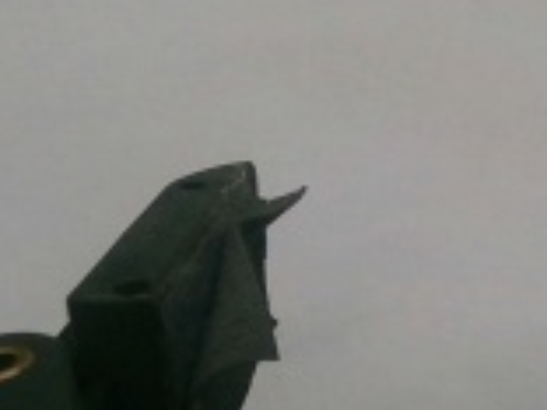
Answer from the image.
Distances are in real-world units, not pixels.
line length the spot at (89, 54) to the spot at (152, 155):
4.9 cm
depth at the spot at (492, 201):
18.7 cm
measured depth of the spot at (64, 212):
18.9 cm
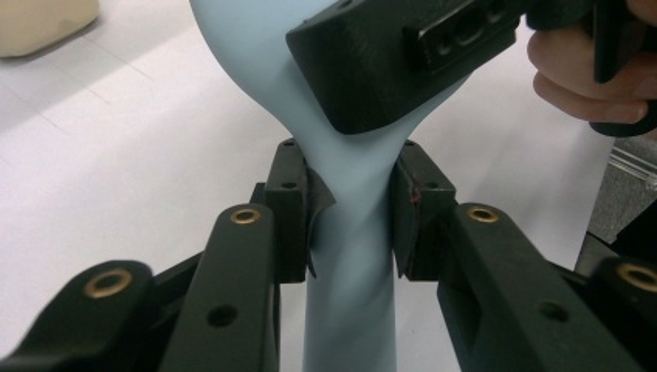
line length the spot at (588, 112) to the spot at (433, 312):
10.8 cm
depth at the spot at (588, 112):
13.5 cm
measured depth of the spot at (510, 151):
21.3 cm
